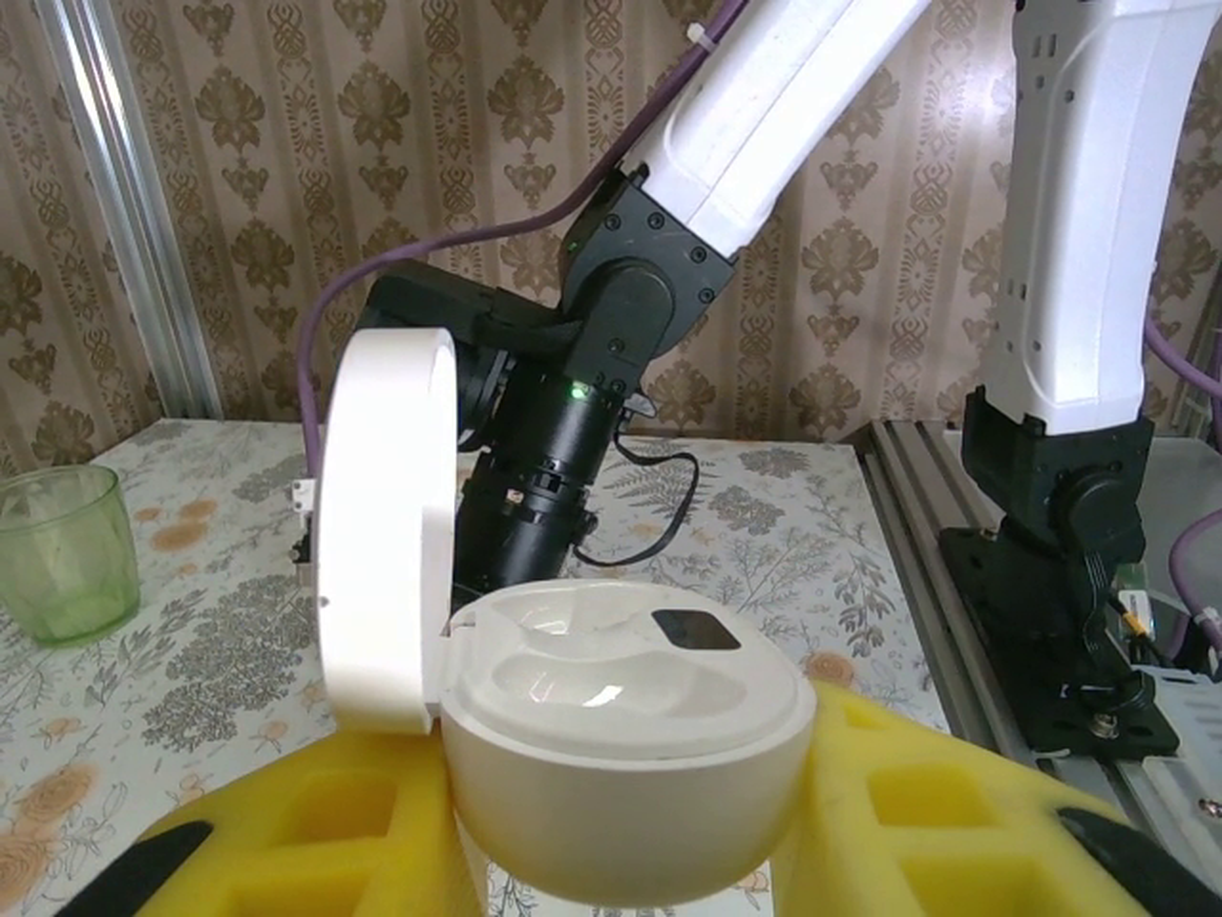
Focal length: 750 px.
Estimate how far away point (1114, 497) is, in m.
0.365
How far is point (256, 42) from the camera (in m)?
0.658
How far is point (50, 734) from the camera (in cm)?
39.2
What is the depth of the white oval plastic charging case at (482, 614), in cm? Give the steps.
Physical span ≈ 5.3 cm
Edges: (323, 463), (749, 868)
Apparent span = √((749 − 323)² + (868 − 463)²) = 588 px
Depth = focal length × physical span / apparent span = 750 × 5.3 / 588 = 6.8 cm
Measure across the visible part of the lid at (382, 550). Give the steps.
Physical span ≈ 3.9 cm
Edges: (374, 731), (392, 328)
Apparent span = √((392 − 374)² + (731 − 328)²) = 403 px
